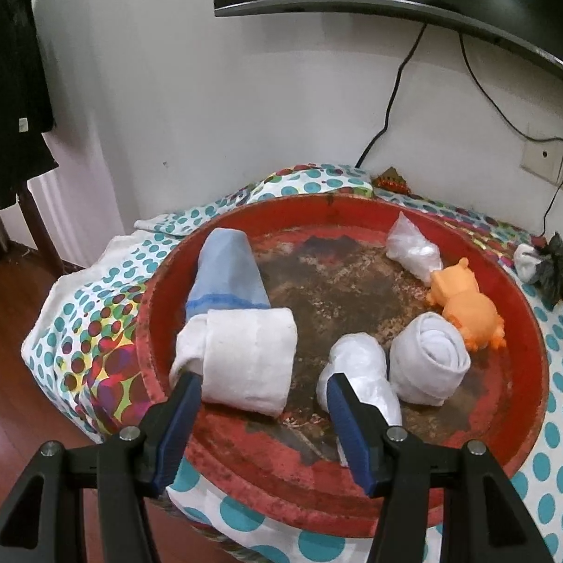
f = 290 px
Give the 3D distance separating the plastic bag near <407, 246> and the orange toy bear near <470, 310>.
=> Straight line: 0.095 m.
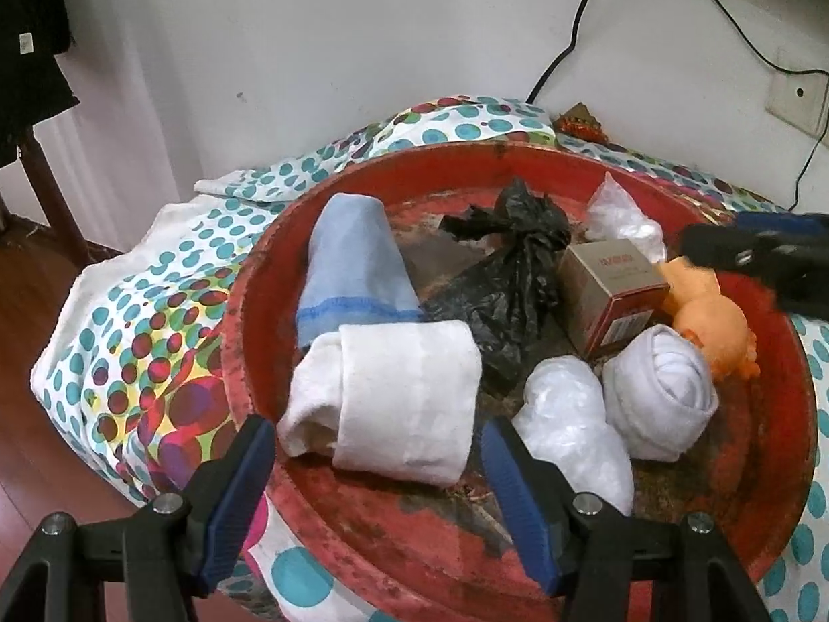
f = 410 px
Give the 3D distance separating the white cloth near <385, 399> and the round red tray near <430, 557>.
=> Straight line: 0.064 m.
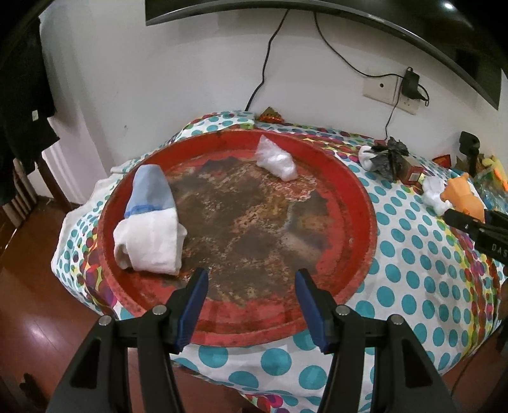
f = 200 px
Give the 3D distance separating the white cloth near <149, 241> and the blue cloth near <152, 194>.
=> Straight line: 0.081 m.
